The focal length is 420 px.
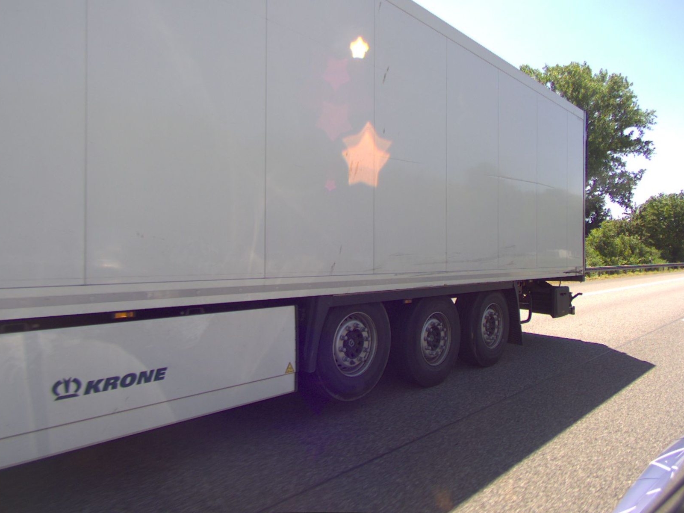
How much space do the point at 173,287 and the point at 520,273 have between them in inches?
194

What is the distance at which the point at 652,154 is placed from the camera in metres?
82.2

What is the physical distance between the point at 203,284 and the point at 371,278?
5.27 feet

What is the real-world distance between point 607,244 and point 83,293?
1712 inches

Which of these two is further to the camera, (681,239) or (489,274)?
(681,239)

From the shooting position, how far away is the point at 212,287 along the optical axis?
2.75 metres

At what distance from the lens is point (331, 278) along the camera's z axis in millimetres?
3469

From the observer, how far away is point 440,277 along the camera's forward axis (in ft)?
15.4

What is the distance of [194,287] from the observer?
267 cm

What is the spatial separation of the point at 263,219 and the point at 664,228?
63728mm

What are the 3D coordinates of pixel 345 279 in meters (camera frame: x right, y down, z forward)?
(0.03, 0.19, 3.59)

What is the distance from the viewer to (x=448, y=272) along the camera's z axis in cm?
478

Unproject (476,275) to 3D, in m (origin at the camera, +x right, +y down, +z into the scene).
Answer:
(1.62, 0.23, 5.21)

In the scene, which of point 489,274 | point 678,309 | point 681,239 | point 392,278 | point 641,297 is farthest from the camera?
point 681,239

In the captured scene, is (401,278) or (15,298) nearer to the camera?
(15,298)

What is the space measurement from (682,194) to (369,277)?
6488 cm

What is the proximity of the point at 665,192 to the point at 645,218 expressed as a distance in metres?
15.5

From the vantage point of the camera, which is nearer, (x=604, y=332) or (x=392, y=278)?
(x=392, y=278)

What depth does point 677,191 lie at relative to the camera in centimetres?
5303

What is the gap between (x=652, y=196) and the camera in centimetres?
5533

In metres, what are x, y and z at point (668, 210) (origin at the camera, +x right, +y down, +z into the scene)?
(39.90, -5.41, 53.75)

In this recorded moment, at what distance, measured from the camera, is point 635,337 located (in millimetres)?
7766

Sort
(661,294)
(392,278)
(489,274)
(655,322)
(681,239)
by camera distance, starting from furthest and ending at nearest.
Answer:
(681,239) > (661,294) > (655,322) > (489,274) > (392,278)
